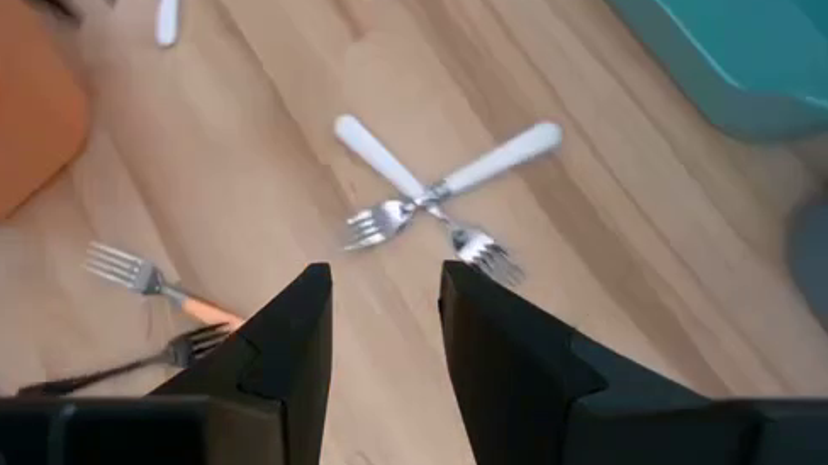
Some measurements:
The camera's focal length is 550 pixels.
**Hauling the handle at pixel (353, 134) over to the orange-handled fork at pixel (112, 263), which side of the handle at pixel (353, 134) is the trailing side, left or right?**
Right

**If the arm must stay on the far side of the handle at pixel (353, 134) from the orange-handled fork at pixel (112, 263), which side of the handle at pixel (353, 134) should it be on, right or left?**
Right

**Taking image rows numbered from the bottom, is the row of the orange-handled fork at pixel (112, 263) minus the row of the handle at pixel (353, 134) negative or positive?**
Negative

